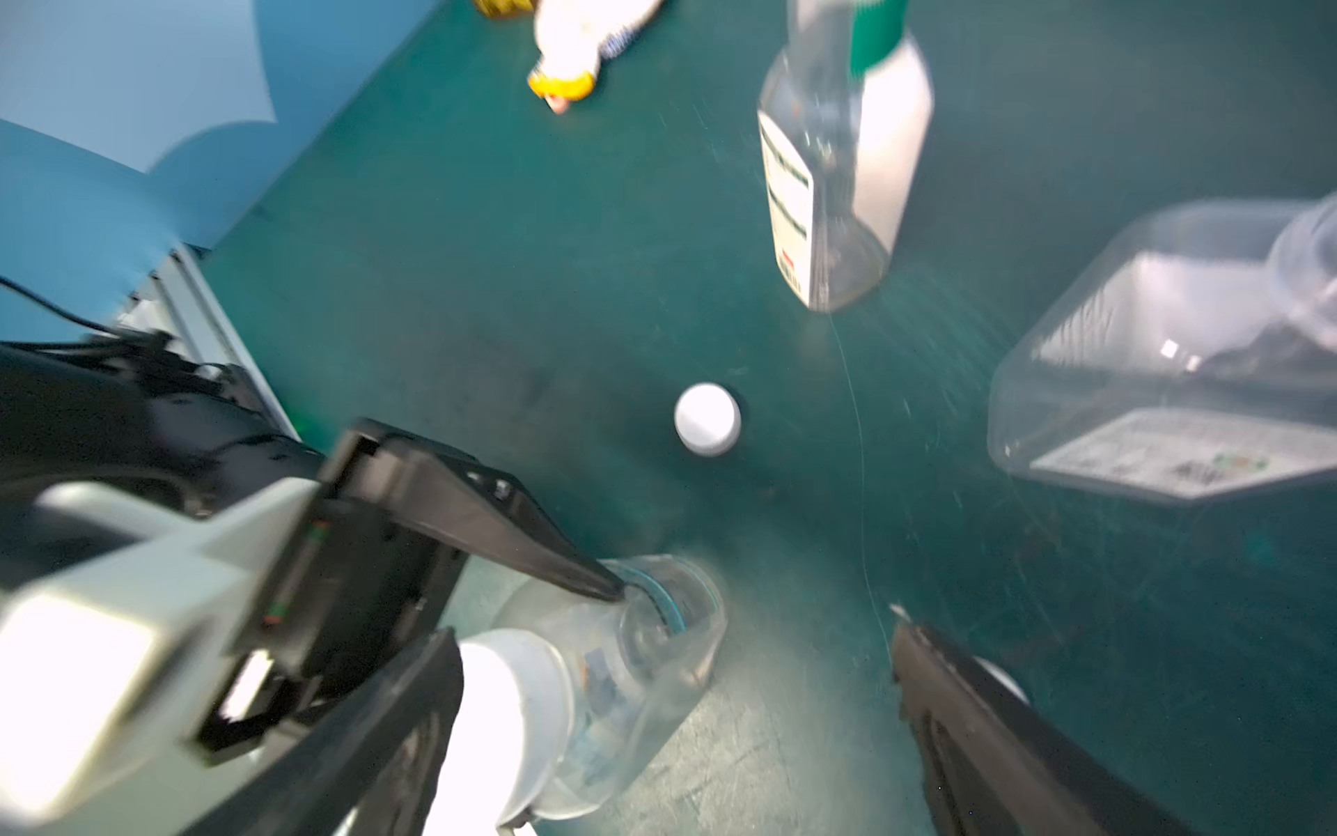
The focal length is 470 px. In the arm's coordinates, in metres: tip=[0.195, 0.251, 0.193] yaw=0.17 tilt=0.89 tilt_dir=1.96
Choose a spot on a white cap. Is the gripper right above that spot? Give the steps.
White cap: at (707, 419)
Spot straight below the gripper: (756, 625)
Error right in the picture: about -0.023 m
Error up in the picture: about 0.109 m
Picture right, in the arm's axes = (cos(yaw), sin(yaw)) = (cos(0.17), sin(0.17)) = (0.986, 0.169)
Picture up, in the arm's axes = (-sin(yaw), cos(yaw)) = (-0.169, 0.986)
Move = error right * picture right + error up * picture up = -0.023 * (0.986, 0.169) + 0.109 * (-0.169, 0.986) = (-0.041, 0.104) m
Goal = tip + move = (0.195, 0.251) + (-0.041, 0.104) = (0.154, 0.355) m
Length of the move = sqrt((-0.041)^2 + 0.104^2) = 0.112 m
Lined up (within 0.02 m)? 0.112 >= 0.02, so no
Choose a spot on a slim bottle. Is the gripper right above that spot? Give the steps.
Slim bottle: at (847, 94)
Spot straight below the gripper: (756, 625)
Error right in the picture: about 0.059 m
Error up in the picture: about 0.183 m
Picture right, in the arm's axes = (cos(yaw), sin(yaw)) = (cos(0.17), sin(0.17)) = (0.986, 0.169)
Picture up, in the arm's axes = (-sin(yaw), cos(yaw)) = (-0.169, 0.986)
Move = error right * picture right + error up * picture up = 0.059 * (0.986, 0.169) + 0.183 * (-0.169, 0.986) = (0.027, 0.190) m
Goal = tip + move = (0.195, 0.251) + (0.027, 0.190) = (0.222, 0.441) m
Length of the move = sqrt(0.027^2 + 0.190^2) = 0.192 m
Lined up (within 0.02 m)? 0.192 >= 0.02, so no
